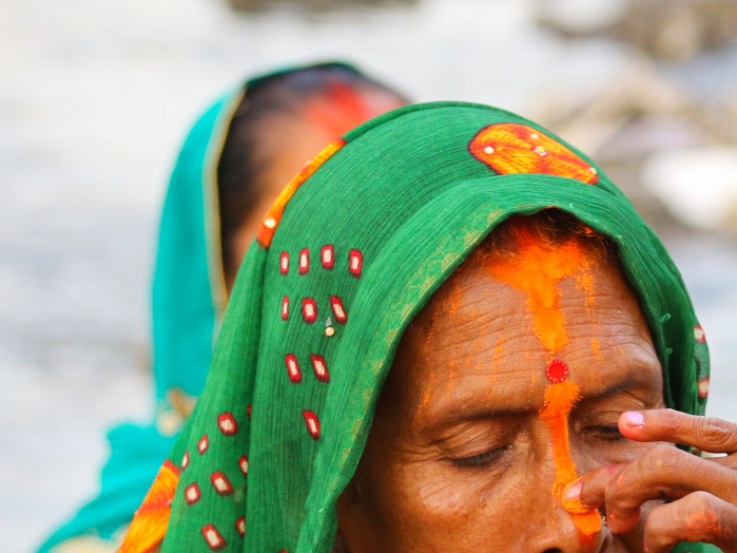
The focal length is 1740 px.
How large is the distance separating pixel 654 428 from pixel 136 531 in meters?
0.81

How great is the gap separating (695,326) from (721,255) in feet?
22.8

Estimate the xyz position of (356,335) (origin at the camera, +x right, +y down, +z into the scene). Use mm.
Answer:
(-15, 77, 2285)

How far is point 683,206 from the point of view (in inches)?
380

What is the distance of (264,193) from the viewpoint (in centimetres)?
413

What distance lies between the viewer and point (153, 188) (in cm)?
1094

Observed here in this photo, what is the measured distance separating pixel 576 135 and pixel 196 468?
837 centimetres

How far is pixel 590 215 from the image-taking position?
7.61 feet

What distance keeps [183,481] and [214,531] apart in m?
0.10

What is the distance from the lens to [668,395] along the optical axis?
2.53m

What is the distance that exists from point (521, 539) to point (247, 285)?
1.80ft

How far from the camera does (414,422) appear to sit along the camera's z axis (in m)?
2.31

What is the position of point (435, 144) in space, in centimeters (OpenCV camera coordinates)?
(10, -18, 245)

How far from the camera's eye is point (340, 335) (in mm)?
2354

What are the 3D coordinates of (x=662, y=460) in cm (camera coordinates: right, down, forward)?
(37, 23, 218)

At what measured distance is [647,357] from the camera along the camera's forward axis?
2342mm

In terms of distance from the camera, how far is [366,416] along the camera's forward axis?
2.22 metres
